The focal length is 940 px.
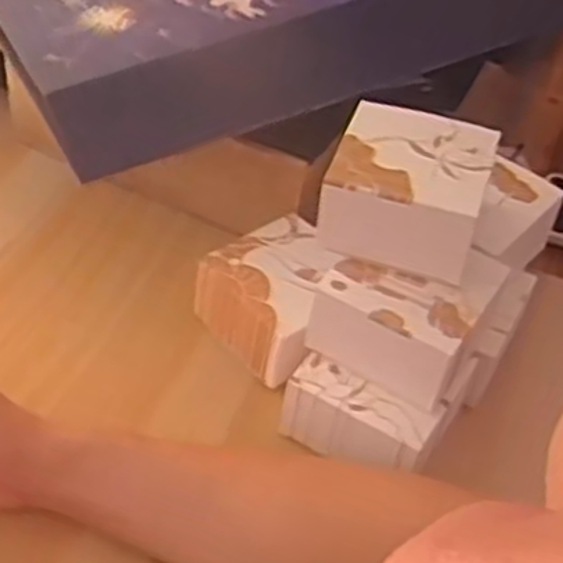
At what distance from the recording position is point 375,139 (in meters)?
0.545

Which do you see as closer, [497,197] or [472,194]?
[472,194]

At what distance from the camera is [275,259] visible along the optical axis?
61.7 cm

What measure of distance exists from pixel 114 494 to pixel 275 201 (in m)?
0.254

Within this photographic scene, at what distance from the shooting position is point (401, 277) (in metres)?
0.543

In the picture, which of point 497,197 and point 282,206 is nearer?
point 497,197

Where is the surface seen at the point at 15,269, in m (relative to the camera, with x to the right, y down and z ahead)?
(-0.187, -0.009, 0.651)

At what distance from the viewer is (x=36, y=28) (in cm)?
64.4

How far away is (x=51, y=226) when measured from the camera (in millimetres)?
686

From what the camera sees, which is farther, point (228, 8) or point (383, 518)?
point (228, 8)

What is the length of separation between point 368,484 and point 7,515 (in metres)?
0.202

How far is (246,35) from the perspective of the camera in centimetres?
63.3

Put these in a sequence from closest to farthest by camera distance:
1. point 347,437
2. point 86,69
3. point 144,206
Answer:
point 347,437, point 86,69, point 144,206

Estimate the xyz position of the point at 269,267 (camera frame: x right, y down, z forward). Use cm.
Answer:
(-0.8, -0.9, 61.1)

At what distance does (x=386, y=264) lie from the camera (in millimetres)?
544

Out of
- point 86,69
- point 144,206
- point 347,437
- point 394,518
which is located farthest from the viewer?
point 144,206

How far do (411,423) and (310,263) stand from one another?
133 millimetres

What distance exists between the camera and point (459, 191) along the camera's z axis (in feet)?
1.700

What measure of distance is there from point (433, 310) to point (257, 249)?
0.461 feet

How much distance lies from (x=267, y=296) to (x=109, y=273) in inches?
5.41

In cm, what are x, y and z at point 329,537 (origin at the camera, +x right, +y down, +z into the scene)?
(2.4, 13.0, 47.9)

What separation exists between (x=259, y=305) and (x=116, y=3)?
10.10 inches

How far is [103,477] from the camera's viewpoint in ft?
1.612
